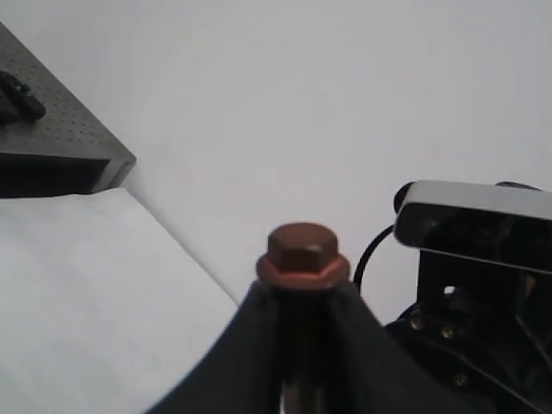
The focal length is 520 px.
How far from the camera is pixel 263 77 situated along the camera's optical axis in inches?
31.63

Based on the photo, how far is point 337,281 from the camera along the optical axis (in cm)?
10.6

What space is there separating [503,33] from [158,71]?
54.1 centimetres

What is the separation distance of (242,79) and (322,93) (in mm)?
137

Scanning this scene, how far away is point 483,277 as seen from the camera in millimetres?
222

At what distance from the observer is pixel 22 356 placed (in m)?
0.516

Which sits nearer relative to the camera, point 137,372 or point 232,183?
point 137,372

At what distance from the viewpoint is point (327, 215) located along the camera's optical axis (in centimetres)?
78.1

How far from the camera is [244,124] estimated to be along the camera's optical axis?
824 mm

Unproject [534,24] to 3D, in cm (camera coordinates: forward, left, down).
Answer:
(64.3, -32.7, -23.0)

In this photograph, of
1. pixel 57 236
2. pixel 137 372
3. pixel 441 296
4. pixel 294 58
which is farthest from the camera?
pixel 294 58

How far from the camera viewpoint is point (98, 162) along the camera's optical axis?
0.835m

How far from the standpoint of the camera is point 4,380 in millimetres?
484

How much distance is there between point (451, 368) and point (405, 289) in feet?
1.781

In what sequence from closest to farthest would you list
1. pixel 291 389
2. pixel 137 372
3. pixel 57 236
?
pixel 291 389 → pixel 137 372 → pixel 57 236

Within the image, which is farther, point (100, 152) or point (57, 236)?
point (100, 152)

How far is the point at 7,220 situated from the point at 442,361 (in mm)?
596

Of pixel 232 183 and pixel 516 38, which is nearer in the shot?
pixel 516 38

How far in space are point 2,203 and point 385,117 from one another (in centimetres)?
51.6

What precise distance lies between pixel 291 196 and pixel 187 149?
202 mm

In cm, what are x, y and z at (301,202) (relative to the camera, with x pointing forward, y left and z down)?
(79.6, -3.9, -0.7)

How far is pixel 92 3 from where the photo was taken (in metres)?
0.929

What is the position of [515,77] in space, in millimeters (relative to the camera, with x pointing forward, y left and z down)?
(658, -309, -167)
